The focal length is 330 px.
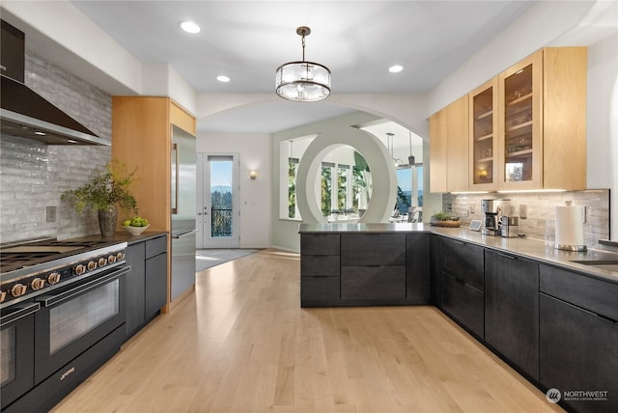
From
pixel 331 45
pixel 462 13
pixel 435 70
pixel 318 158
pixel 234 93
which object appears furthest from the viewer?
pixel 318 158

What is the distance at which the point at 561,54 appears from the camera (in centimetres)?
250

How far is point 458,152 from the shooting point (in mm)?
3844

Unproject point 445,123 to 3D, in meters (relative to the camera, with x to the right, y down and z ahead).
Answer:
(1.72, -1.04, 4.18)

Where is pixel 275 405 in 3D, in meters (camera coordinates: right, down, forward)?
(-0.20, 1.19, 1.98)

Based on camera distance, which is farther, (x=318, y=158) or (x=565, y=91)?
(x=318, y=158)

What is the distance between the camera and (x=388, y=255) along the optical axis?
3.76m

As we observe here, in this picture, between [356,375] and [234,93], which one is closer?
[356,375]

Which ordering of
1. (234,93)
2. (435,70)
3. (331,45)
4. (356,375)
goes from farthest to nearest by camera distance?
(234,93) → (435,70) → (331,45) → (356,375)

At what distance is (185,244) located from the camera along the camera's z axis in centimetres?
426

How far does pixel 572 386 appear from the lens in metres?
1.83

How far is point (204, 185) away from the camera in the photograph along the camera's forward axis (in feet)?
27.5

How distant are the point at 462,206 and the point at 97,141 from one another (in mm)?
4142

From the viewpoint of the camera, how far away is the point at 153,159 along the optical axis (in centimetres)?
382

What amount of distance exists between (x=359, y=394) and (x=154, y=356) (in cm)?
164

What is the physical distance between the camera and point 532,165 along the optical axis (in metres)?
2.66

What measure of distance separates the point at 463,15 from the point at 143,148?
3488 mm

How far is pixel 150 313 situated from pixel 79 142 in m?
1.70

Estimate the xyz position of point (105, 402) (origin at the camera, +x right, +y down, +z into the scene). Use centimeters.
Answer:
(-124, 120, 202)

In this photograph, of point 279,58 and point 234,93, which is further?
point 234,93

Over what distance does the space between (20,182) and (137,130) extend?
1.46 metres

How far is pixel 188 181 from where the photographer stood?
436cm

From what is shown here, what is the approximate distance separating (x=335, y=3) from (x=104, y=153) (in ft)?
9.48
